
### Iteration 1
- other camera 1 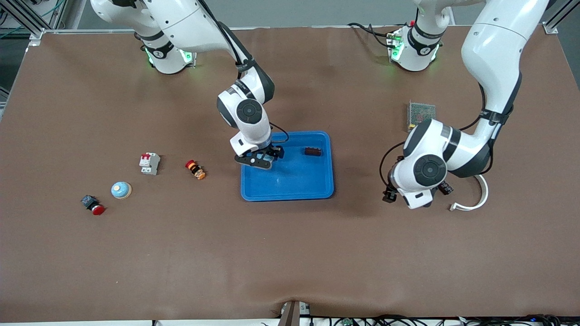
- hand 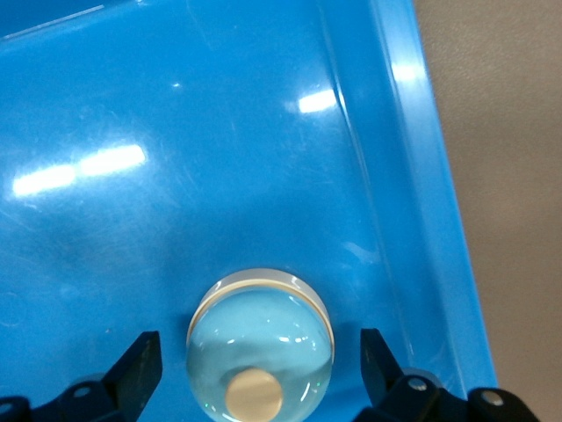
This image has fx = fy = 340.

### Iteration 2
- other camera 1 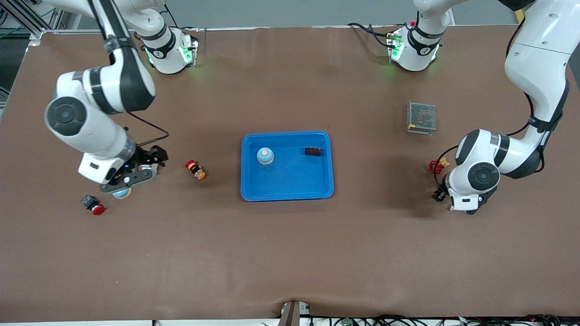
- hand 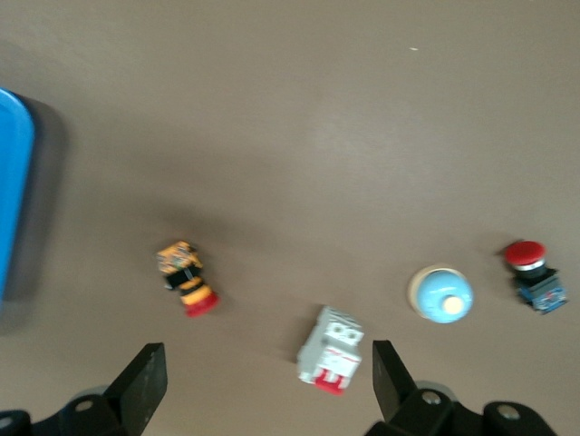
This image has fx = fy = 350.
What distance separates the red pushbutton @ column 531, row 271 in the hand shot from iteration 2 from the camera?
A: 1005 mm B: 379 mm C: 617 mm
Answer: B
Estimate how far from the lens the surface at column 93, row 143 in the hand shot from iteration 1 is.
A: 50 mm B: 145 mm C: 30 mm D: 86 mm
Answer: B
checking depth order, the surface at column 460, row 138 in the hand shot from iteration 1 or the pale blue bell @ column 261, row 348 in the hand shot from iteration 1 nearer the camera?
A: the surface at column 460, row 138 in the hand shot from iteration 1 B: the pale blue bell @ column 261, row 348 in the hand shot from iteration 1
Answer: B
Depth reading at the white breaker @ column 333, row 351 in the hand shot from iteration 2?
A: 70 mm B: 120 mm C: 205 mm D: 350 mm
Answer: D
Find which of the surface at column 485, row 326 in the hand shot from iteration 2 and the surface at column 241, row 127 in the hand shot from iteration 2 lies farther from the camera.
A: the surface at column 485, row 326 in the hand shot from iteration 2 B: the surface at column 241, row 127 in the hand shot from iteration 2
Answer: A
